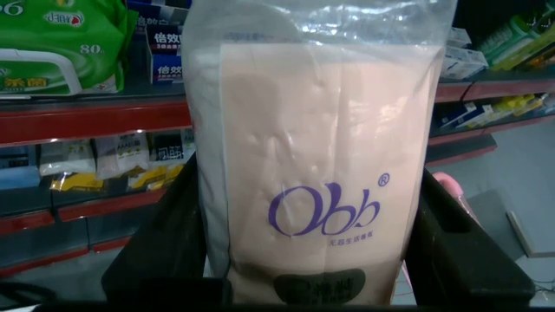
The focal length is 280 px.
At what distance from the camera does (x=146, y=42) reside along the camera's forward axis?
0.31 meters

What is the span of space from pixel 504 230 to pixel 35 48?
2.35 meters

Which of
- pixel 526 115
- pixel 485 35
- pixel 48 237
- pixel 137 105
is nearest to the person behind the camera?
pixel 137 105

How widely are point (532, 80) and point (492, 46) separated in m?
0.28

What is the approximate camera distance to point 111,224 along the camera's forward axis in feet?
3.24

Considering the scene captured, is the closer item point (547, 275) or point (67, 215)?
point (67, 215)

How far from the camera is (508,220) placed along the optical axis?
1.83 m

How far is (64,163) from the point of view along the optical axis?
0.60 m

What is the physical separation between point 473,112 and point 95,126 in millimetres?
1240

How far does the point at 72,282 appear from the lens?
96.4cm

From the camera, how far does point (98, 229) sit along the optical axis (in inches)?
38.15

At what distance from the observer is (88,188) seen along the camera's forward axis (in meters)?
0.64

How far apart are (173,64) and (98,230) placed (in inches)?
34.56

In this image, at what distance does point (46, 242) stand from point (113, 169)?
1.723 feet

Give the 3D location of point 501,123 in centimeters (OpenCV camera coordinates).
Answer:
(106.7, -17.0, 131.1)

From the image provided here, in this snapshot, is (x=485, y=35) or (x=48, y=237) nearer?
(x=485, y=35)

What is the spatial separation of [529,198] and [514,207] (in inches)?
8.21

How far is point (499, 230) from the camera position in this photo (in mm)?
1778

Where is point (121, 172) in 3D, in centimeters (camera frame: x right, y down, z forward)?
(-33.3, 2.9, 63.2)

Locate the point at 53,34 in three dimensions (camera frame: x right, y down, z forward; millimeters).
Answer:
(-169, -98, 221)

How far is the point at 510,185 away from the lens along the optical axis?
193.9 cm

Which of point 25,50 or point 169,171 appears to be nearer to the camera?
point 25,50

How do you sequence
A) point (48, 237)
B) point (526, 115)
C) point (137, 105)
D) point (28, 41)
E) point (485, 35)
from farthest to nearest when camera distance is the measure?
point (526, 115) → point (48, 237) → point (485, 35) → point (137, 105) → point (28, 41)
